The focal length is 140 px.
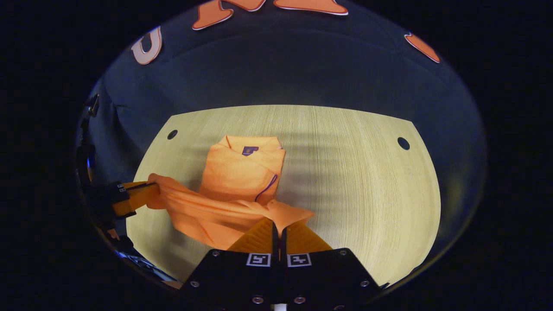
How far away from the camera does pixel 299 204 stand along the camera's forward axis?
25.3 cm

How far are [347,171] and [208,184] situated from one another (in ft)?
1.038

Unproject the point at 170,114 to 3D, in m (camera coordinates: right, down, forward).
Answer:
(-0.529, -0.254, 0.503)

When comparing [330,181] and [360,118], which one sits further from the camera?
[360,118]

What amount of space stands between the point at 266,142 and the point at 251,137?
49 millimetres

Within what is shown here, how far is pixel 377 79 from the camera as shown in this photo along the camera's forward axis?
0.790 feet

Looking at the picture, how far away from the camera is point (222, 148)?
34.1 cm

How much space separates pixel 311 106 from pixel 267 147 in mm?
235

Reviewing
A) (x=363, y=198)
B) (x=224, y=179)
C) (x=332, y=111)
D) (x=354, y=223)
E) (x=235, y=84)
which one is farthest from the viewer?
(x=332, y=111)

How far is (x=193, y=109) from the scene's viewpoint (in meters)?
0.478

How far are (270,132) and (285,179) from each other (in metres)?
0.160

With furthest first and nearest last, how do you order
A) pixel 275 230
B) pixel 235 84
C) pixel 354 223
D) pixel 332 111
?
pixel 332 111 > pixel 235 84 > pixel 354 223 > pixel 275 230

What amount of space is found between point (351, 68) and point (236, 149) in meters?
0.389

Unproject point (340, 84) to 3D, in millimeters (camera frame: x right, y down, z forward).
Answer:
(176, -236, 307)

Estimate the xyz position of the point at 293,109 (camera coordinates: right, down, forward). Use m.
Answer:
(0.055, -0.186, 0.426)

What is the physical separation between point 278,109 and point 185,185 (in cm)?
37.9

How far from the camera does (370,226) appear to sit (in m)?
0.201

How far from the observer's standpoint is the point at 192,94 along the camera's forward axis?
15.56 inches

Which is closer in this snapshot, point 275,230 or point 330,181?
point 275,230

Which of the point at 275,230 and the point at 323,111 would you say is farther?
the point at 323,111

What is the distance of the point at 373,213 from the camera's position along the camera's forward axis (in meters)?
0.216

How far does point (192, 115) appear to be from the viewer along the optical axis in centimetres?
48.6

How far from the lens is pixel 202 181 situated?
295 millimetres
